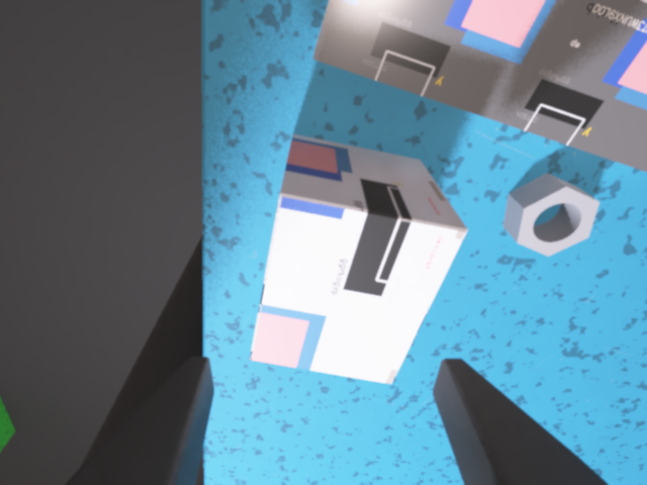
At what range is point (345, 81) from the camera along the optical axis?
166mm

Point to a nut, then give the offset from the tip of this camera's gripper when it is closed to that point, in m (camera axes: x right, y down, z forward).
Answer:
[558,226], offset (0.115, -0.049, 0.079)

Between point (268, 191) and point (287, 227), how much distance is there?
0.074 m

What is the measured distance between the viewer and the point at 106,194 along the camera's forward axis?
1.006 meters

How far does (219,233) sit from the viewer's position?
0.673ft

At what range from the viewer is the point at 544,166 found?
0.619 ft

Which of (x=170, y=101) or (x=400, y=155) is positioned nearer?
(x=400, y=155)

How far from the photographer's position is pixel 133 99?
88.0cm

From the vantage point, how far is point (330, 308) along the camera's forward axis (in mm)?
142

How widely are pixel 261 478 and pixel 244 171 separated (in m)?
0.290

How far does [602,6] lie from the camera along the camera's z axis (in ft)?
0.442

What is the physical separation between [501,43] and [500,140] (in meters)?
0.052

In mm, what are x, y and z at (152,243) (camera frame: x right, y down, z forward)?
(-514, 1, 1089)

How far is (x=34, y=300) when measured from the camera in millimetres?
1200

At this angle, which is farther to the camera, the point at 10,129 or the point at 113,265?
the point at 113,265

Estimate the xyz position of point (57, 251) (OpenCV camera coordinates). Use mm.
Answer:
(-821, 25, 1099)

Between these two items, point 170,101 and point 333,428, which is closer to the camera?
point 333,428

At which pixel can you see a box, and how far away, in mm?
[352,260], 131 mm

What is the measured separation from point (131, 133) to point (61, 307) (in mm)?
706
